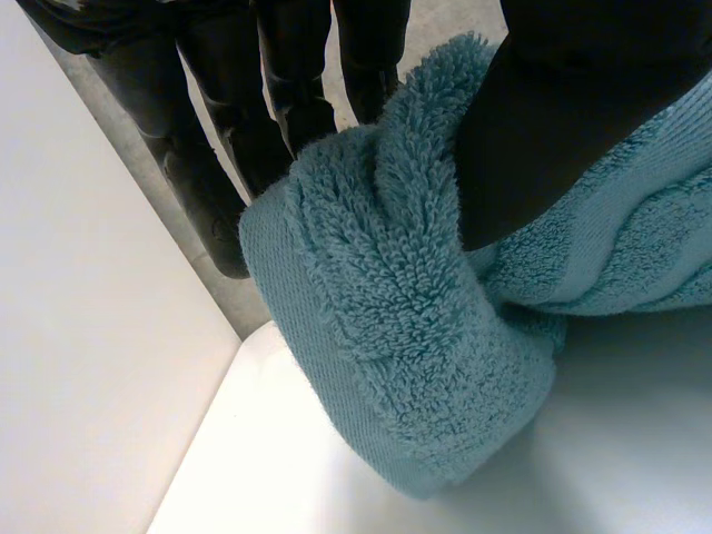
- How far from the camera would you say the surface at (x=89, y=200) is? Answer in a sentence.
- Seen from the camera, the surface at (x=89, y=200) lies at a depth of 476 millimetres.
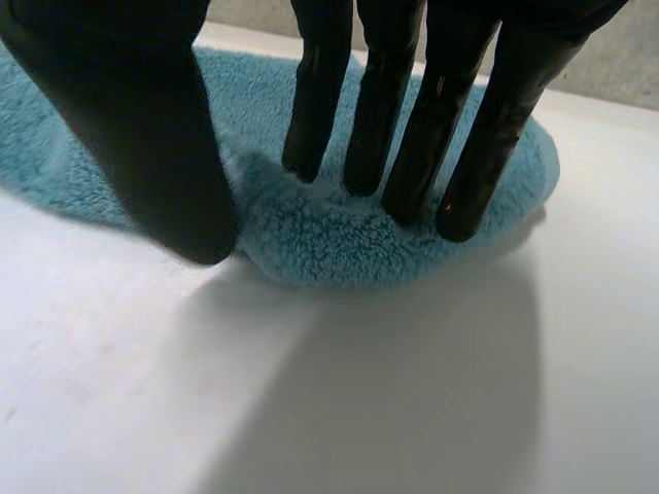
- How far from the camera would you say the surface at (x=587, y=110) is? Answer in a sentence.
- Seen from the camera, the surface at (x=587, y=110) lies at a depth of 498 millimetres.
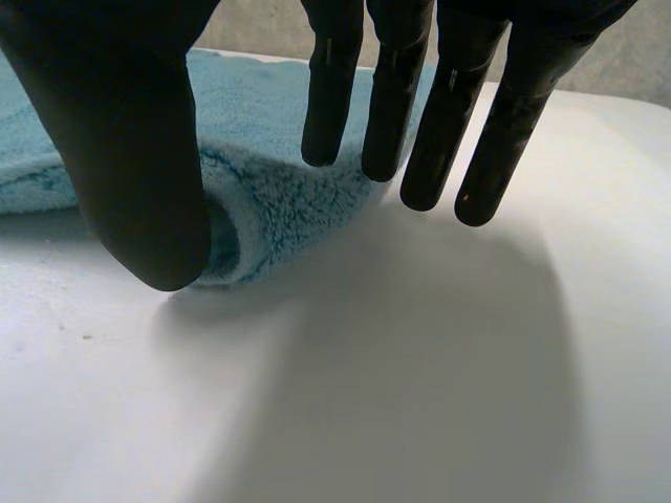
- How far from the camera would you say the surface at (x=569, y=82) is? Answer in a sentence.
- Seen from the camera, the surface at (x=569, y=82) lies at a depth of 562 millimetres.
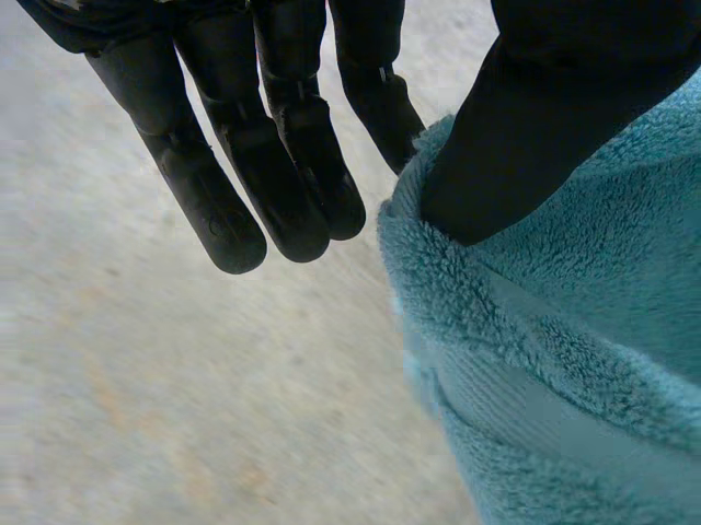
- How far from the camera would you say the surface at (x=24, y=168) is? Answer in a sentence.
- Seen from the camera, the surface at (x=24, y=168) lies at a depth of 433 millimetres.
